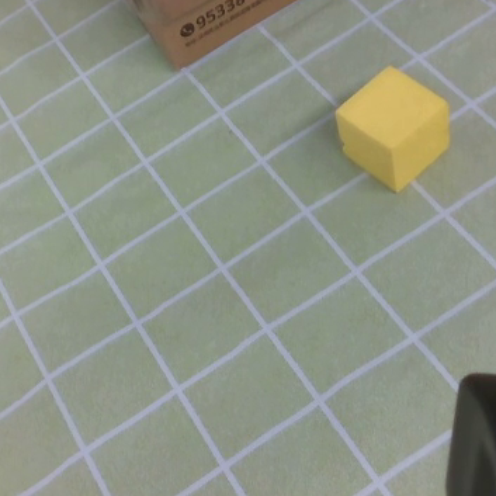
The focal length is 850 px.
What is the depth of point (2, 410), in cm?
39.4
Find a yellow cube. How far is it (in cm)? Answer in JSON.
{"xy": [391, 125], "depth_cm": 38.0}
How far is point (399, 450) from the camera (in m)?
0.341
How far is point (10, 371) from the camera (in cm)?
40.5
